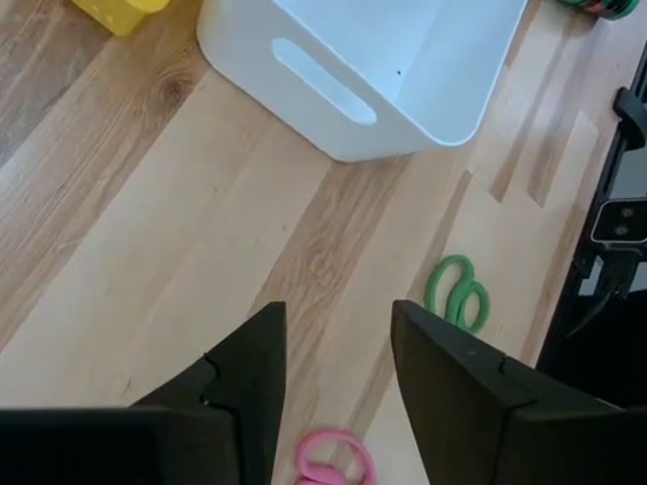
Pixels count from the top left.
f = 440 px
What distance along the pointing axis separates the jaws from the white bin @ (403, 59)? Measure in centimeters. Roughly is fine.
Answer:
22 cm
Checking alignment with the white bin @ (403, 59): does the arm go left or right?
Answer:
right
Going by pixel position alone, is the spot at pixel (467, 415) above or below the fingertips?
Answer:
below
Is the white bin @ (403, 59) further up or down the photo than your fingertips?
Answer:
up
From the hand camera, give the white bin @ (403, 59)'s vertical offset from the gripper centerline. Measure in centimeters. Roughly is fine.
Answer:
up 7 cm
